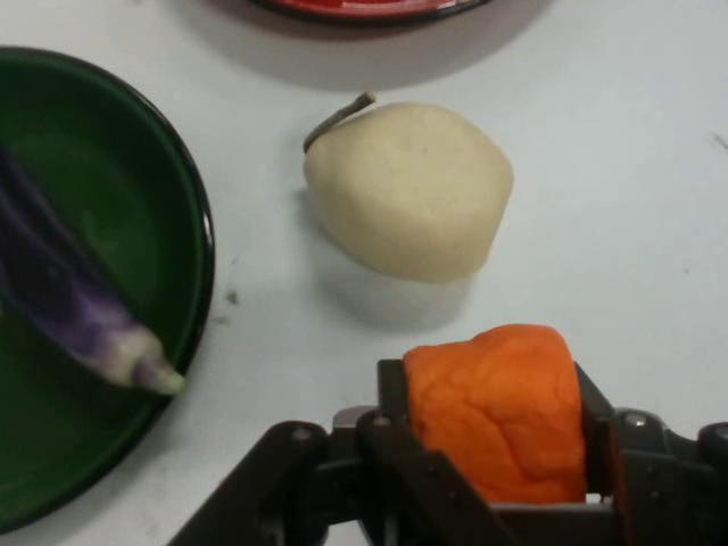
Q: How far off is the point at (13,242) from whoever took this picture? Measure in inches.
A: Around 10.9 inches
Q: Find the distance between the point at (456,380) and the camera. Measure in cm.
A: Around 15.2 centimeters
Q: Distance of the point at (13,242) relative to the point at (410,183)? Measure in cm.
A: Around 16.1 centimeters
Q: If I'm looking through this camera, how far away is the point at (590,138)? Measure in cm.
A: Around 31.3 centimeters
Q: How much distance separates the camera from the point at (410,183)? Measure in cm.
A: Around 24.5 centimeters
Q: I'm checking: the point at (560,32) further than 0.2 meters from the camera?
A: Yes
